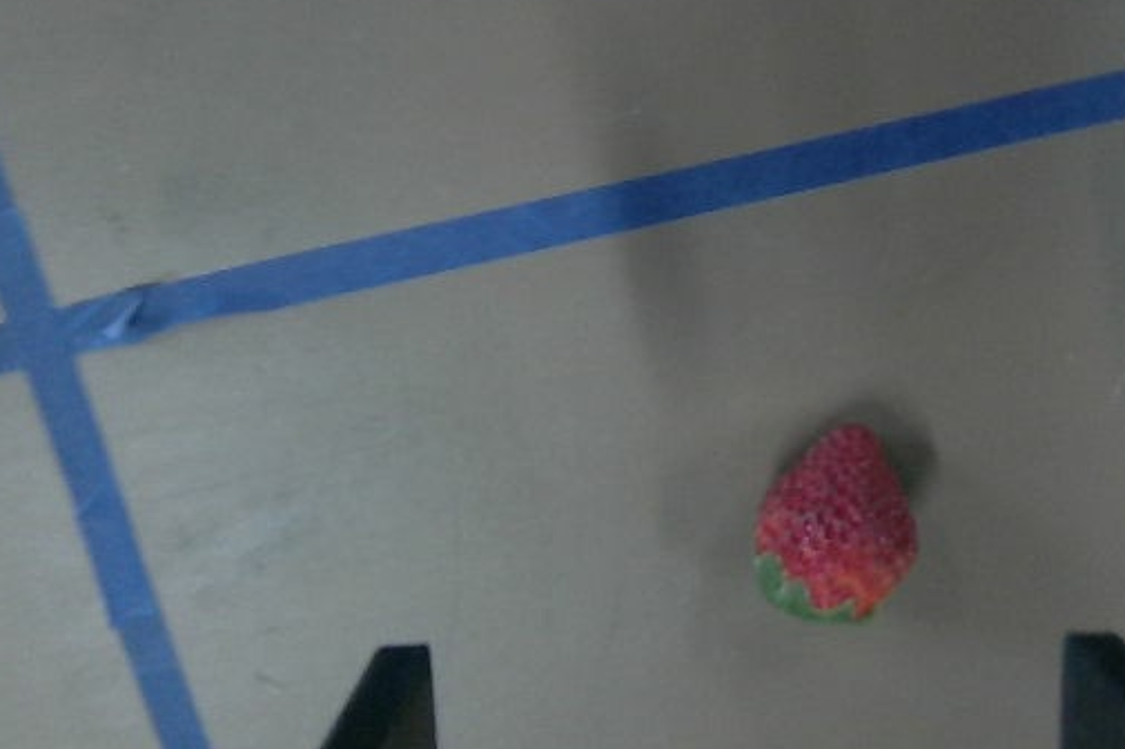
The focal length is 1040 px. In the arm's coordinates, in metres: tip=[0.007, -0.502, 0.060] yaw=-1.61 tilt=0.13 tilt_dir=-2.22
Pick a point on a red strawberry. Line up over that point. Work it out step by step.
Red strawberry: pixel (834, 538)
Where the gripper would land: (692, 511)
Error right in the image ≈ 0.024 m
Error up in the image ≈ 0.004 m
Image right, in the arm's axes = (cos(yaw), sin(yaw)) = (cos(-1.61), sin(-1.61)) = (-0.039, -0.999)
Image up, in the arm's axes = (-sin(yaw), cos(yaw)) = (0.999, -0.039)
Move = error right × image right + error up × image up = 0.024 × (-0.039, -0.999) + 0.004 × (0.999, -0.039) = (0.003, -0.024) m
Goal = tip + move = (0.007, -0.502) + (0.003, -0.024) = (0.010, -0.526) m
Length of the move = √(0.003² + (-0.024)²) = 0.024 m
Lined up to begin with (within 0.02 m)? 0.024 ≥ 0.02, so no
